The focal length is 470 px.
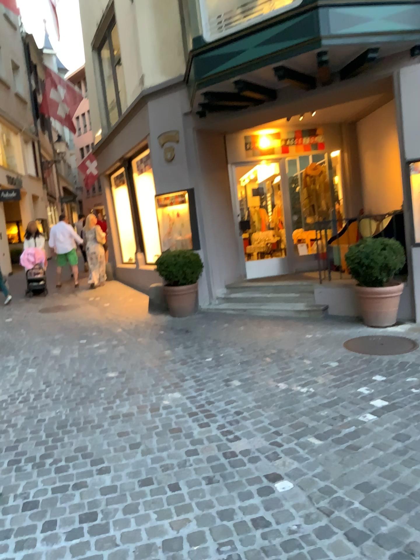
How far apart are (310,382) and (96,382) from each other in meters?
1.97

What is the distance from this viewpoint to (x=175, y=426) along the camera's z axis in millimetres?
3266

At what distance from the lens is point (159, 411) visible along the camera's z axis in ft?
11.7

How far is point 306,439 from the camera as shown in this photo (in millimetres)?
2906

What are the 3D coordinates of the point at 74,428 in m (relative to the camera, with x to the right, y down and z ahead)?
(-0.97, 1.11, 3.35)

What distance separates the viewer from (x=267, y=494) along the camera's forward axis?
7.80 feet

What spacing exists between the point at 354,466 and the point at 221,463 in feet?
2.45

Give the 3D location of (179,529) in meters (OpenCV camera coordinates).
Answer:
(-0.14, 1.18, 2.16)

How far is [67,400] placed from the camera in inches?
156

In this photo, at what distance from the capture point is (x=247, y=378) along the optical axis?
4.16m

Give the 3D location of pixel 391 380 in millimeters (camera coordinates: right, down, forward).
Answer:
(1493, 873, 3814)

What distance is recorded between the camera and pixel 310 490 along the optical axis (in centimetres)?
238

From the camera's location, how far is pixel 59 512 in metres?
2.35

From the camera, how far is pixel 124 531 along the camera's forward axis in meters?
2.17

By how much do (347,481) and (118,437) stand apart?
1523mm
